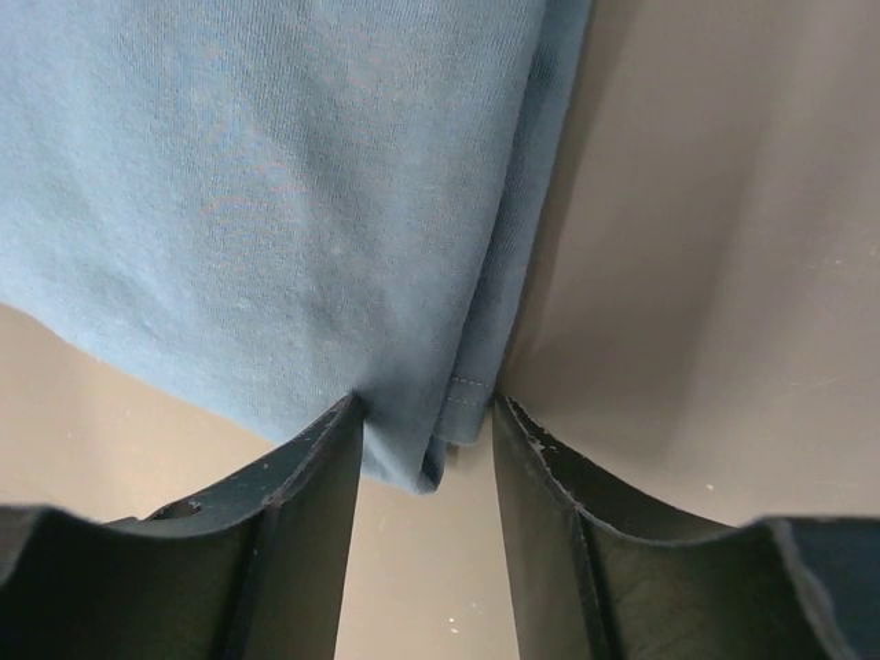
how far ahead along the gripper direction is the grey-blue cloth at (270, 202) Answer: To be level with the grey-blue cloth, the gripper must still advance 27 millimetres.
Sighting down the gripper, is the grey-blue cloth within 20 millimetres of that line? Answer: nope
